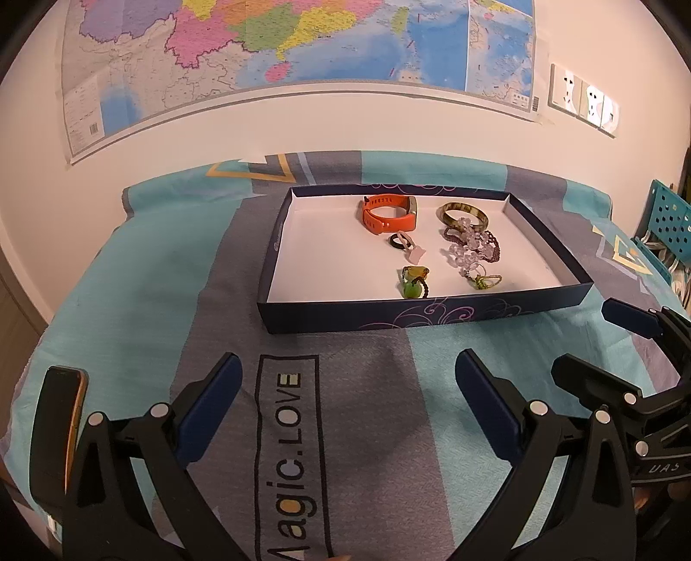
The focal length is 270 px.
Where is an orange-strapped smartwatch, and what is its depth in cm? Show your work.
Pixel: (378, 225)
Opposite edges: (362, 216), (416, 210)
Apparent size = √((416 - 362)² + (216 - 210)²) = 54 px
Physical size ≈ 5.7 cm
Distance from the camera = focal length · physical size / apparent size = 270 · 5.7 / 54 = 28.5 cm
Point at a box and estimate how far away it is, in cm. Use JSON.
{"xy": [329, 275], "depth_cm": 22.4}
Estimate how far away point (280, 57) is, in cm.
26.4
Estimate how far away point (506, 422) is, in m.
0.063
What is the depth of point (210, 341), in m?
0.173
